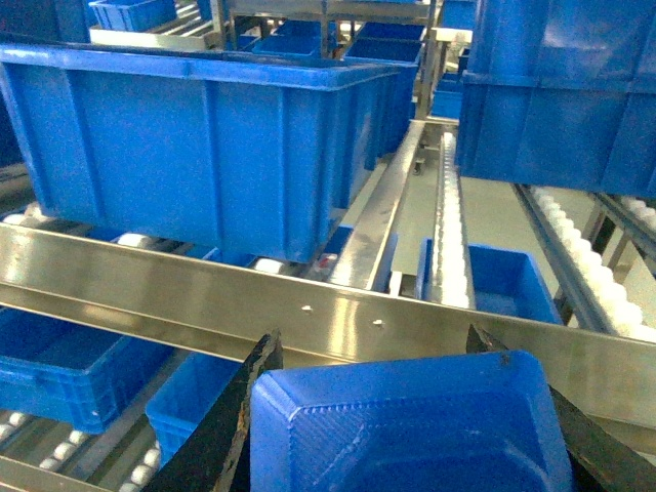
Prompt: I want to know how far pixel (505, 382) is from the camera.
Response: That's 6.1 centimeters.

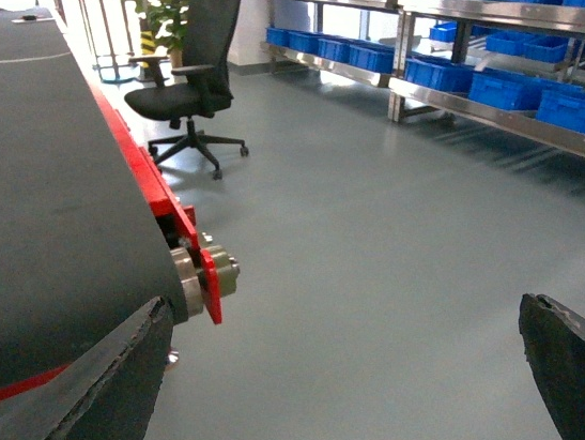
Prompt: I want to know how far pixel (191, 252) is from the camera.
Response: That's 53.3 centimeters.

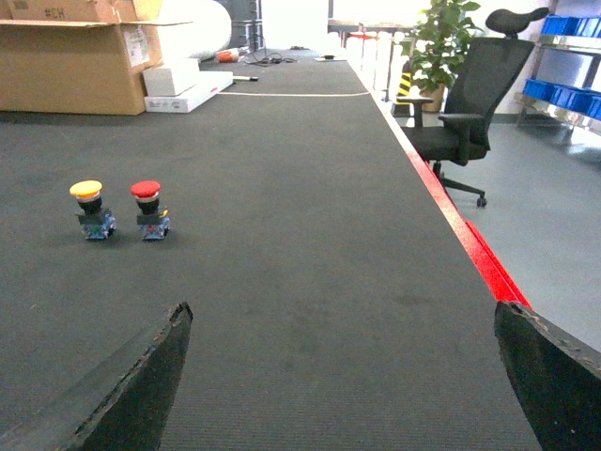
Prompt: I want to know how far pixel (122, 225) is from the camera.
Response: That's 56.6 centimeters.

